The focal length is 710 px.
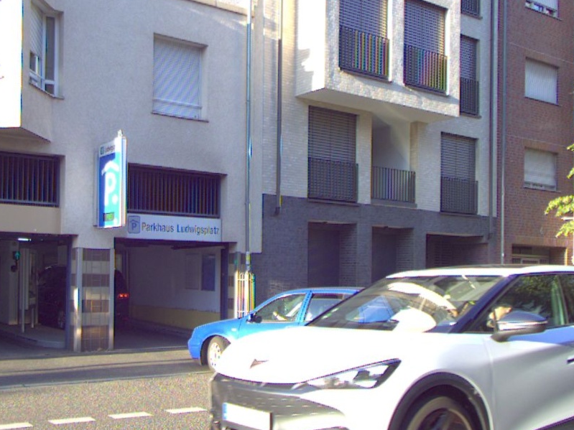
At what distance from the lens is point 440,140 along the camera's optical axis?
21.8 meters

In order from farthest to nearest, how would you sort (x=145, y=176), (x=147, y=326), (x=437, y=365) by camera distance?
(x=147, y=326), (x=145, y=176), (x=437, y=365)

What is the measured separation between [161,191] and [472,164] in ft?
33.6

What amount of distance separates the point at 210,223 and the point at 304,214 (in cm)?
308

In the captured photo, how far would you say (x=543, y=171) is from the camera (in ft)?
82.8

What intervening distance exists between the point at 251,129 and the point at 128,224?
3.92 m

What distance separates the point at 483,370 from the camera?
15.9ft

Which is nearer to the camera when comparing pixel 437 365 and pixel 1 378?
pixel 437 365

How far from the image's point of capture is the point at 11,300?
17274 mm

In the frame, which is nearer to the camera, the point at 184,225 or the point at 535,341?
the point at 535,341

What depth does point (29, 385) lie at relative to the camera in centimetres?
927

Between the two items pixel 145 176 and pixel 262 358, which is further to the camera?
pixel 145 176

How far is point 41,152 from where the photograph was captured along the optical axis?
48.8 ft

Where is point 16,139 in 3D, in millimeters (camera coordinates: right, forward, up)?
(-5106, 12889, 1394)

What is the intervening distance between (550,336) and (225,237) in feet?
37.6

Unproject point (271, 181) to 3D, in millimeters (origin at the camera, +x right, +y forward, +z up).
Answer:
(-408, 17085, 769)

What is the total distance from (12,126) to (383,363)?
994 cm

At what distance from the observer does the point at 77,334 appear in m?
13.5

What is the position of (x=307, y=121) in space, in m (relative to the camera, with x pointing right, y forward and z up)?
(0.47, 18.25, 2.24)

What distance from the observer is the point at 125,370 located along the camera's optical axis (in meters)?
11.0

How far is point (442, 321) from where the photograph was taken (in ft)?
17.2

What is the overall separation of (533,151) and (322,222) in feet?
31.1

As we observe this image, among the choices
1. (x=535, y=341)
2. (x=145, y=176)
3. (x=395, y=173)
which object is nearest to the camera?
(x=535, y=341)
